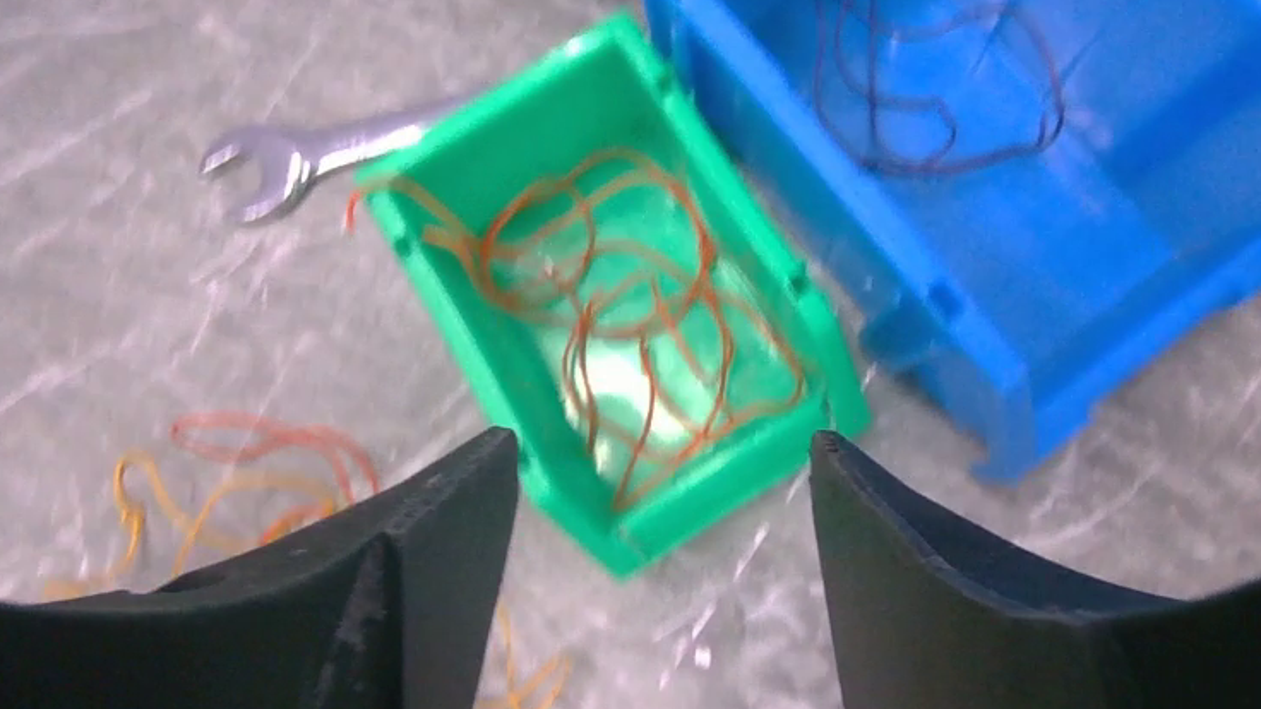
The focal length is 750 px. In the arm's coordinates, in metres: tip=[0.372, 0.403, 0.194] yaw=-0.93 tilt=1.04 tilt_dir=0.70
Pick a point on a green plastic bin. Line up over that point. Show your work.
Green plastic bin: at (597, 98)
Where the gripper would land: (706, 461)
Offset right in the image ~ -0.044 m
Offset up in the image ~ 0.145 m
Image right, in the arm's axes = (cos(yaw), sin(yaw)) = (cos(-0.93), sin(-0.93)) = (0.598, -0.802)
Image up, in the arm's axes = (-sin(yaw), cos(yaw)) = (0.802, 0.598)
Move = offset right * image right + offset up * image up = -0.044 * (0.598, -0.802) + 0.145 * (0.802, 0.598) = (0.090, 0.122) m
Goal = tip + move = (0.372, 0.403) + (0.090, 0.122) = (0.462, 0.525) m
Distance to move = sqrt(0.090**2 + 0.122**2) = 0.152 m
Already lined up (within 0.02 m)? 0.152 >= 0.02, so no
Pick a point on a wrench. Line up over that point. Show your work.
Wrench: at (293, 156)
Where the gripper would land: (706, 461)
Offset right in the image ~ -0.200 m
Offset up in the image ~ 0.144 m
Image right, in the arm's axes = (cos(yaw), sin(yaw)) = (cos(-0.93), sin(-0.93)) = (0.598, -0.802)
Image up, in the arm's axes = (-sin(yaw), cos(yaw)) = (0.802, 0.598)
Move = offset right * image right + offset up * image up = -0.200 * (0.598, -0.802) + 0.144 * (0.802, 0.598) = (-0.004, 0.247) m
Goal = tip + move = (0.372, 0.403) + (-0.004, 0.247) = (0.368, 0.650) m
Distance to move = sqrt((-0.004)**2 + 0.247**2) = 0.247 m
Already lined up (within 0.02 m)? 0.247 >= 0.02, so no
